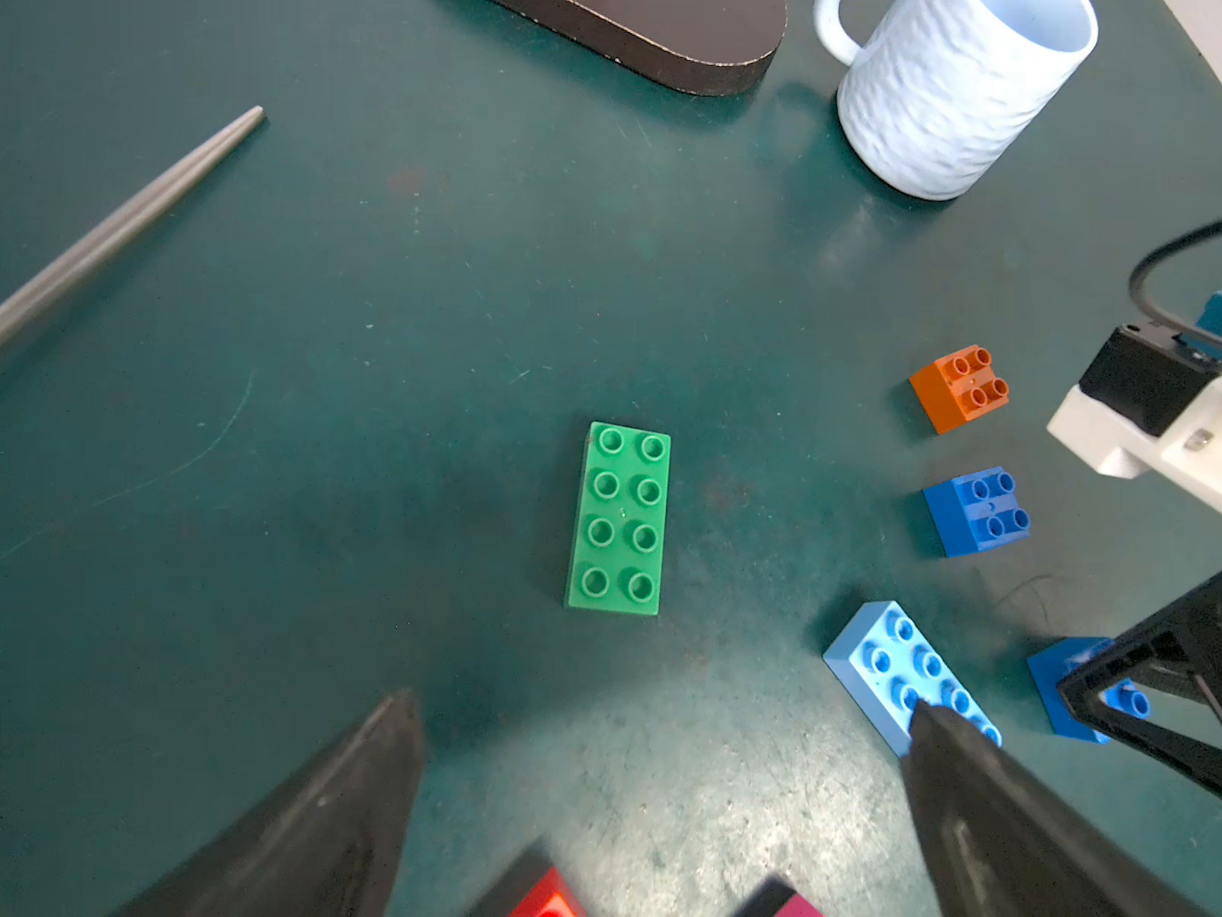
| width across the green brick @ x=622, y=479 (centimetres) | 3.1 |
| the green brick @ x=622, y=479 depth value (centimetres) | 19.1 |
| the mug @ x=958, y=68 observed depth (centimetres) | 24.8 |
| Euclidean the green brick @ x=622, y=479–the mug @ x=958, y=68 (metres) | 0.248 |
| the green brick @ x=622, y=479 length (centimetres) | 6.3 |
